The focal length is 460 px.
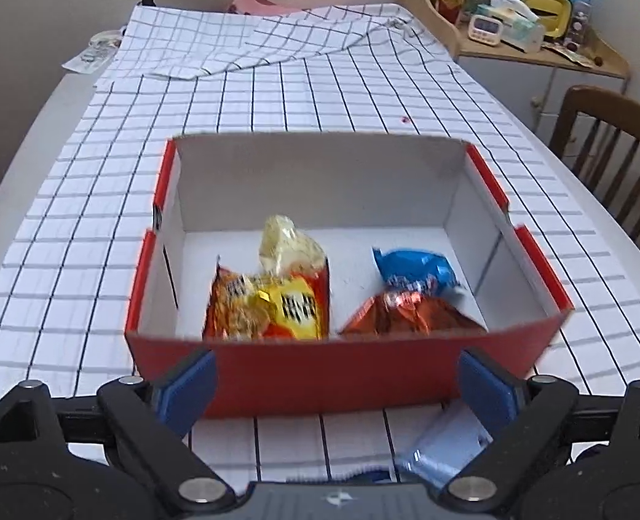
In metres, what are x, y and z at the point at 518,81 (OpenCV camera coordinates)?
(0.462, -0.416, 0.946)

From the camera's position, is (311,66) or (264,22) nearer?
(311,66)

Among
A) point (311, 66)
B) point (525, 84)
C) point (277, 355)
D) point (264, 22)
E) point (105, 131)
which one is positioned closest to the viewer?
point (277, 355)

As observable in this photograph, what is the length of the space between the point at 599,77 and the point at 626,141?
21.0 cm

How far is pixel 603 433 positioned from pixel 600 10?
1.439 metres

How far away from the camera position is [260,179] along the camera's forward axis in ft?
1.358

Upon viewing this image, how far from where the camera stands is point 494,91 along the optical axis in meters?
0.950

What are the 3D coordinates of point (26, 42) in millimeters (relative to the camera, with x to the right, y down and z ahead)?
(-750, -538, 893)

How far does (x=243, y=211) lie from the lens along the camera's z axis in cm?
43.5

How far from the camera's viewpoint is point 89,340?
0.343m

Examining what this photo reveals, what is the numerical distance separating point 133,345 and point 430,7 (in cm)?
98.3

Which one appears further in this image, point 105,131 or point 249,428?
point 105,131

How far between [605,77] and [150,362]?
1250 millimetres

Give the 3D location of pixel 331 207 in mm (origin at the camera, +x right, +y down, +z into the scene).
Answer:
(11, -51, 445)

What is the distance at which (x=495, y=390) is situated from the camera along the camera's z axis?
0.354 feet

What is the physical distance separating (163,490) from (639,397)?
94 millimetres

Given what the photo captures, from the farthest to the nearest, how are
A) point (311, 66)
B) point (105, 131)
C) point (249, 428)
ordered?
point (311, 66) > point (105, 131) > point (249, 428)

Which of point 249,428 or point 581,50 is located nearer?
point 249,428

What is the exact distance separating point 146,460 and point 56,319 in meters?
0.347

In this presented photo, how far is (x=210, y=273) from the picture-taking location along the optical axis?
40.9cm

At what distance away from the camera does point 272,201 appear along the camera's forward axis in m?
0.432

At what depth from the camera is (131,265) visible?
408mm

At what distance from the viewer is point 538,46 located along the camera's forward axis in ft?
3.091
